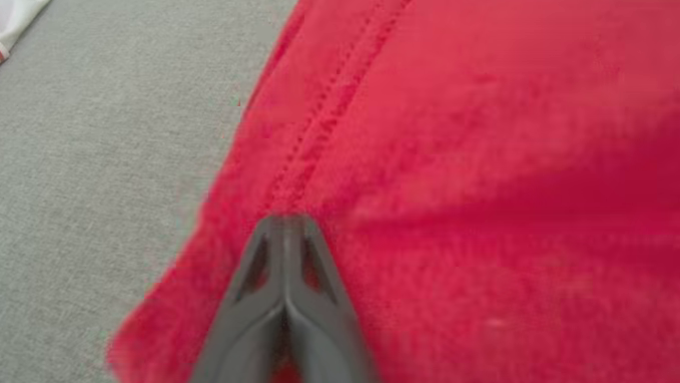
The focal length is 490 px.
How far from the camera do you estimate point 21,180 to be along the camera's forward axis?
196mm

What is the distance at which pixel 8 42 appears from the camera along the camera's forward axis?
0.295 metres

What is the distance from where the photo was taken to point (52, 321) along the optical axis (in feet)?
0.491

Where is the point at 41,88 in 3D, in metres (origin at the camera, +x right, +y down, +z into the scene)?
(-0.154, -0.053, 0.242)

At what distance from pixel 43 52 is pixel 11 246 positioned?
152 mm

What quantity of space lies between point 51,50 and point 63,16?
4.5 cm

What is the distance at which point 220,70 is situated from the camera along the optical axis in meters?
0.199

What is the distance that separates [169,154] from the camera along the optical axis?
17.6 cm

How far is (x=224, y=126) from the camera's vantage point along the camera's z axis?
0.176 metres

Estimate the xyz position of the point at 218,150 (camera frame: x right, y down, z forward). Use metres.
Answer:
(-0.042, -0.014, 0.169)

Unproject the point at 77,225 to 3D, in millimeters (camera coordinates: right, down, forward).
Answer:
(-94, 12, 170)

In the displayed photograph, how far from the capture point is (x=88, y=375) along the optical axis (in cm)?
13.6

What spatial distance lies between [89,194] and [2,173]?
0.062 m

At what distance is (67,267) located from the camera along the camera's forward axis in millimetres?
160

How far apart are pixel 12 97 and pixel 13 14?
105mm

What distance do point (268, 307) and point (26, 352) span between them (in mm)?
115

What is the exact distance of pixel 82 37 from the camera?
26.9 cm
